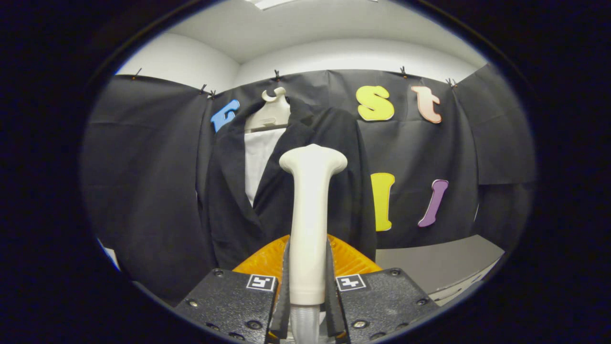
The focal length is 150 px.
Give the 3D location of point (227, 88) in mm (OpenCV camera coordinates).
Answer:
(-1076, -1286, 1472)

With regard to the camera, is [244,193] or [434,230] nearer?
[244,193]

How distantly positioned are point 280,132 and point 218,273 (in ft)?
1.03

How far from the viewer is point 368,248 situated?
26.3cm

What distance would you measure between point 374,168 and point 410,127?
0.31 meters

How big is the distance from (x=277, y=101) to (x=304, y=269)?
0.41m

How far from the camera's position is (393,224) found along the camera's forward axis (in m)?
0.62

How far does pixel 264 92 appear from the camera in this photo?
0.37 meters

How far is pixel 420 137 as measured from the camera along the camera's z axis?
0.58m

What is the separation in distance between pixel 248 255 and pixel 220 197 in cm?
17.6

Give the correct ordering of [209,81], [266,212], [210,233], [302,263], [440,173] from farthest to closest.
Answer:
1. [209,81]
2. [440,173]
3. [210,233]
4. [266,212]
5. [302,263]

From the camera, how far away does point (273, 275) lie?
75 millimetres

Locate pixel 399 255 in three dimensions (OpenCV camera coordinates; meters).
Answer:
(0.305, 0.318, 0.381)

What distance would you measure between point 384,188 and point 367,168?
41.2 cm

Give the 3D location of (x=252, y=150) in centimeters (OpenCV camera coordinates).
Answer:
(-13.4, -6.4, 33.6)

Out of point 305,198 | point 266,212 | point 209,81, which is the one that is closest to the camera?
point 305,198

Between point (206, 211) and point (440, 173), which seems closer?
point (206, 211)

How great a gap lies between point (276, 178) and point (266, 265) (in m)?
0.22

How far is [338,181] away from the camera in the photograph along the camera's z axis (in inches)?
11.05

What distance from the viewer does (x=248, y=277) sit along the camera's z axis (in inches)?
2.39

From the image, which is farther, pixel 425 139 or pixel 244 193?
pixel 425 139

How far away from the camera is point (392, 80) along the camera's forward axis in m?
0.62

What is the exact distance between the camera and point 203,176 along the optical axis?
81.8cm
